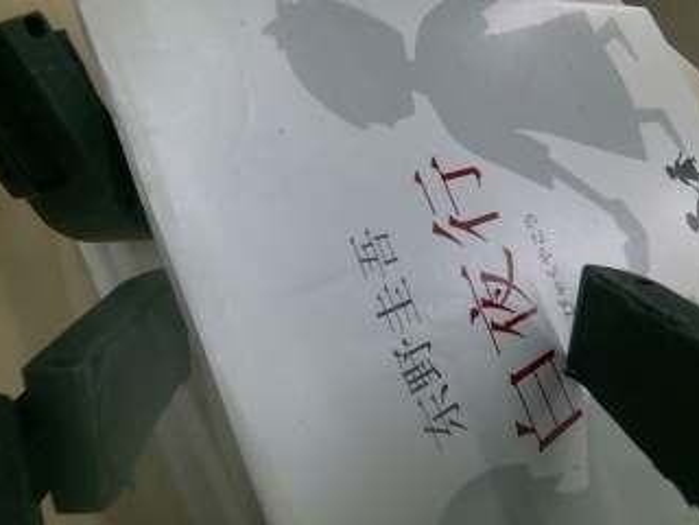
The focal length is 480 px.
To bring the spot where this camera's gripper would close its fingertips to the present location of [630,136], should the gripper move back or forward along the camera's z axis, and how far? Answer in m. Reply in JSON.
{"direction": "forward", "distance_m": 0.021}

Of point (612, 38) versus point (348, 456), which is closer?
point (348, 456)

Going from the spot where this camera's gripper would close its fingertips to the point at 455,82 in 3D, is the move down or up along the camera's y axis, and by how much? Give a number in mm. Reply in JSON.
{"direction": "up", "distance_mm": 44}

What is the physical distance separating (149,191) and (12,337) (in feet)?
0.254

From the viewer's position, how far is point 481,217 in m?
0.092

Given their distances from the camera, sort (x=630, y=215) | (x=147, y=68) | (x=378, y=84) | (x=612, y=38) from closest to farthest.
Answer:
(x=147, y=68) < (x=378, y=84) < (x=630, y=215) < (x=612, y=38)

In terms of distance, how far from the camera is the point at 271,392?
2.61 inches

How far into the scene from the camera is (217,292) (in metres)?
0.066

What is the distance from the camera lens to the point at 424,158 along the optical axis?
0.091 metres

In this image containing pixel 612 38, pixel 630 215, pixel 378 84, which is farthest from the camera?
pixel 612 38

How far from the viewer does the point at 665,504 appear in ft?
0.301

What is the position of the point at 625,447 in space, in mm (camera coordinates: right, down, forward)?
(53, 35, 92)

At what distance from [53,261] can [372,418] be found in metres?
0.102

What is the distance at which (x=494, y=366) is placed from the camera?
0.293 feet

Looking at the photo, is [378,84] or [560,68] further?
[560,68]

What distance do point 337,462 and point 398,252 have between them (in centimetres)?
3.6

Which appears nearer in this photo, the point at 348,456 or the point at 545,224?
the point at 348,456

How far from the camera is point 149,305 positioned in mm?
72

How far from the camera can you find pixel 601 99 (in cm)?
13.1

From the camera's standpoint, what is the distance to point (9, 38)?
0.062 metres

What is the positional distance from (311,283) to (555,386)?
0.049 metres

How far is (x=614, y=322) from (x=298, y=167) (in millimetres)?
59

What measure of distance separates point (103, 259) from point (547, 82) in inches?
4.96

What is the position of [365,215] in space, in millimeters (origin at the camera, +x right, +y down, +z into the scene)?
(3, -8, 84)

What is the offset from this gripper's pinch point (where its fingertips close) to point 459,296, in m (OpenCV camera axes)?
(0.015, 0.000, -0.025)

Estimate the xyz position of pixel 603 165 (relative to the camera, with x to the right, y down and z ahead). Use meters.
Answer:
(0.063, -0.024, 0.120)

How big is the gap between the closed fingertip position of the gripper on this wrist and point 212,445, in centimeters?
5.6
